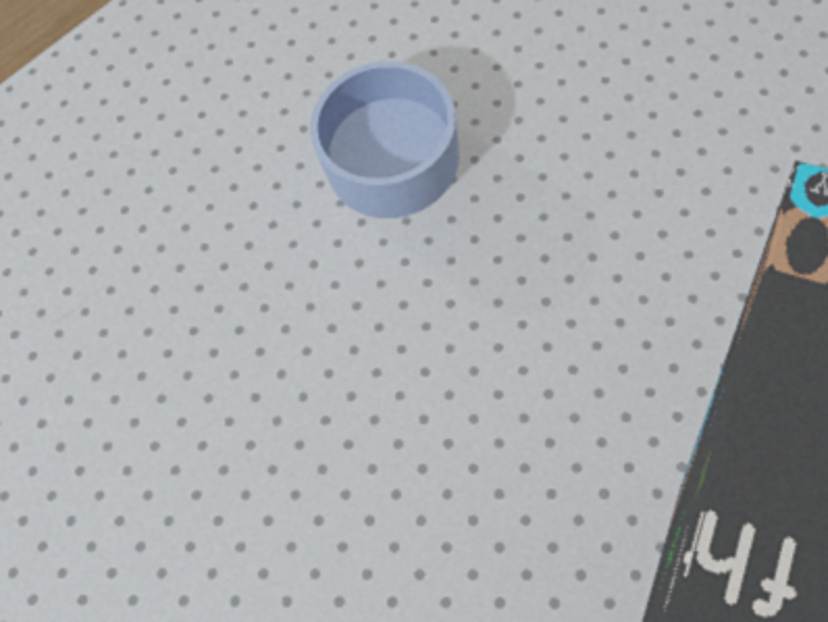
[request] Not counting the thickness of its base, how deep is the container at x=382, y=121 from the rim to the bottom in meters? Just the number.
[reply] 0.020
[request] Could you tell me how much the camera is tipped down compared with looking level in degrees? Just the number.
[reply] 66
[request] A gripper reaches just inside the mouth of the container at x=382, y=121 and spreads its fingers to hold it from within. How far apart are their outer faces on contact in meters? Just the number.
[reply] 0.048
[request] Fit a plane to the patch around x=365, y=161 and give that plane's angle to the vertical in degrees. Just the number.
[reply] 90
